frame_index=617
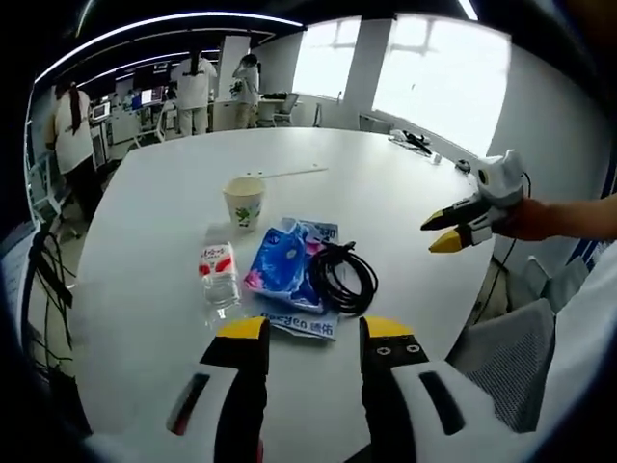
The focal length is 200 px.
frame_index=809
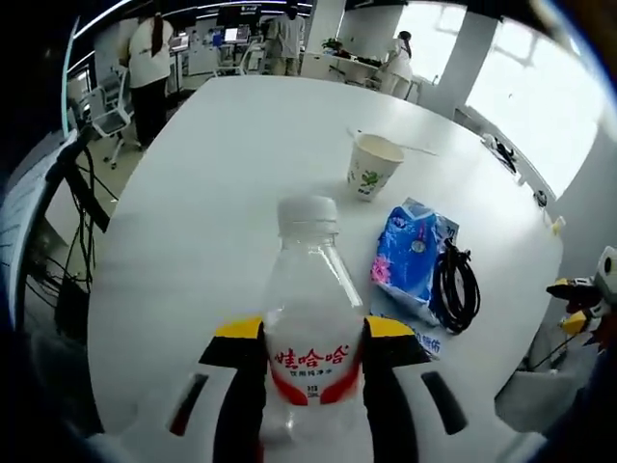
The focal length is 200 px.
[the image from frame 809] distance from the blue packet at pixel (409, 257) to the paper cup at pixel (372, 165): 12.0cm
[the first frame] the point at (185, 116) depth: 187.9cm
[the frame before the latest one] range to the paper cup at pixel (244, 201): 30.4cm
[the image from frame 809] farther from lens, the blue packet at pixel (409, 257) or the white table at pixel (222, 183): the white table
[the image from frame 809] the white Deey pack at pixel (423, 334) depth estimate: 17.1cm
